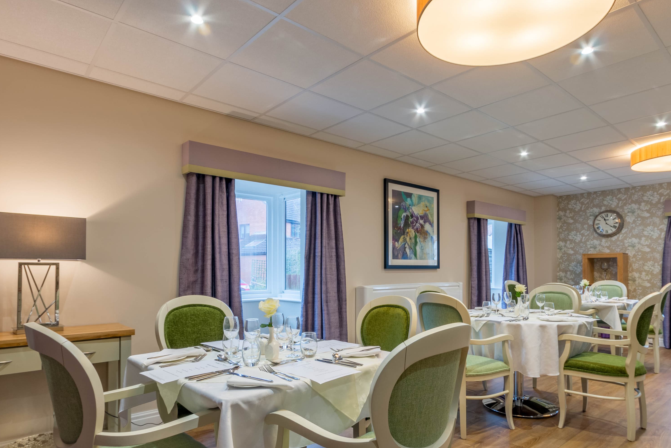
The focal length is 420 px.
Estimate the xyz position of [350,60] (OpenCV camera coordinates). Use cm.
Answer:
(11, -110, 291)

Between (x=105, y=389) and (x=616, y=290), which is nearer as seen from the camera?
(x=105, y=389)

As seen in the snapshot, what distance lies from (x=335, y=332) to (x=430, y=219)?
2.32 m

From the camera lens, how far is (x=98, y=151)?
328cm

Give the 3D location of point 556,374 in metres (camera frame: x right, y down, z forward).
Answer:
(1.75, 1.19, 3.21)

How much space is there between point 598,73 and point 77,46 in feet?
11.6

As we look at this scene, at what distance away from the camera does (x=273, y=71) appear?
308 cm

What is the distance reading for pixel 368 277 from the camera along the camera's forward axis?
5.11 meters

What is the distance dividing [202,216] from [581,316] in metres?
3.53

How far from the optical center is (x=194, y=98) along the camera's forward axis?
361cm

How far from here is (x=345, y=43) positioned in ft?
8.87

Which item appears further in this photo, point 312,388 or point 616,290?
point 616,290

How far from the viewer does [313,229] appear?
459 cm

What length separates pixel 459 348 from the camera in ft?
4.52

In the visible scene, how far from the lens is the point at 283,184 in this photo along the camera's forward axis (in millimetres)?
4221

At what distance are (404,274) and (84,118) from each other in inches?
154

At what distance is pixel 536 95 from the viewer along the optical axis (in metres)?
3.43

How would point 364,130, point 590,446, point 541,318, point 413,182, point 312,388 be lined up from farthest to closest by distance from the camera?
point 413,182 > point 364,130 > point 541,318 > point 590,446 > point 312,388

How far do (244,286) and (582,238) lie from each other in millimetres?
6087

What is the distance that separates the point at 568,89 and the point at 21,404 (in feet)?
15.1

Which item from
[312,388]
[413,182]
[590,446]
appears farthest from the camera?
[413,182]

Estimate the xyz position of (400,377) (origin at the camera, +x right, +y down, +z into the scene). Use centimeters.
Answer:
(20, 47, 126)

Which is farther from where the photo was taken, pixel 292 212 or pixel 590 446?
pixel 292 212
